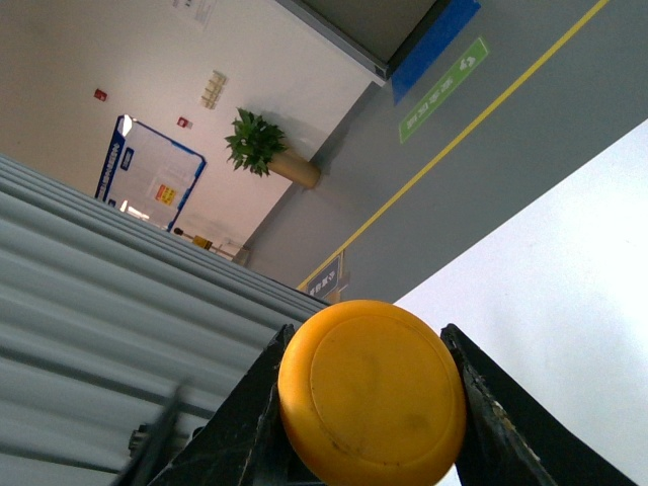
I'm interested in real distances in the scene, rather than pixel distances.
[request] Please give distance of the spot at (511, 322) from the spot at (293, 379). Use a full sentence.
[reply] From the spot at (511, 322) to the spot at (293, 379) it is 45.6 centimetres.
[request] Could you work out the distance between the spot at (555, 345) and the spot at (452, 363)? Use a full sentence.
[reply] Taking depth into account, the spot at (555, 345) and the spot at (452, 363) are 39.6 centimetres apart.
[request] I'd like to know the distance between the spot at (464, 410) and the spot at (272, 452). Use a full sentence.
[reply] The spot at (272, 452) lies at a distance from the spot at (464, 410) of about 3.7 centimetres.
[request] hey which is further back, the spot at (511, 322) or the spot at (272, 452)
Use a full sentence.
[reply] Of the two, the spot at (511, 322) and the spot at (272, 452), the farther is the spot at (511, 322).
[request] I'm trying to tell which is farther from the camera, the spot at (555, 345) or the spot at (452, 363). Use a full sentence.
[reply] Given the spot at (555, 345) and the spot at (452, 363), the farther one from the lens is the spot at (555, 345).
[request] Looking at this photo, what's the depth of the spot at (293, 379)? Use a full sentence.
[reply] The range from the camera to the spot at (293, 379) is 7.5 centimetres.
